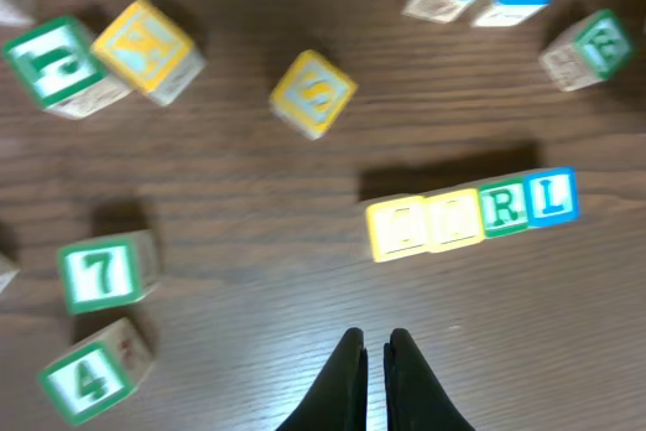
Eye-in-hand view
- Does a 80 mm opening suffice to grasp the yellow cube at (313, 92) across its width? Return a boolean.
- true
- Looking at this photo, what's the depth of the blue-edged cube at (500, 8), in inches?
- 8 in
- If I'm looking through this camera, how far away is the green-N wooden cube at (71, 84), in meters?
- 0.17 m
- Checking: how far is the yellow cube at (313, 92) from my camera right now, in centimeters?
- 19 cm
